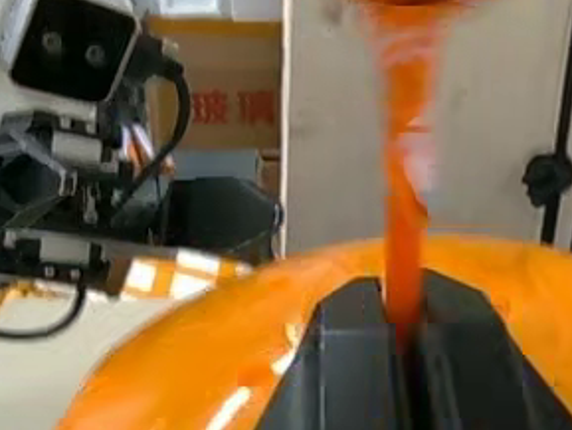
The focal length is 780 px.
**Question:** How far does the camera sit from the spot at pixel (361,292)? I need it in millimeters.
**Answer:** 85 millimeters

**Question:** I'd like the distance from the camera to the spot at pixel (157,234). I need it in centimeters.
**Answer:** 29.4 centimeters

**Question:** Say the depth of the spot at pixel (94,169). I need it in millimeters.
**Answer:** 285 millimeters

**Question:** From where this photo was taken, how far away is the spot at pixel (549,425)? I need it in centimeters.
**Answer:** 6.4 centimeters

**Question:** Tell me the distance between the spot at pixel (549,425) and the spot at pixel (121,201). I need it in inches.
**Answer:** 9.5 inches

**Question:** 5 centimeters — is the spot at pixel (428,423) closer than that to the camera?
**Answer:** no

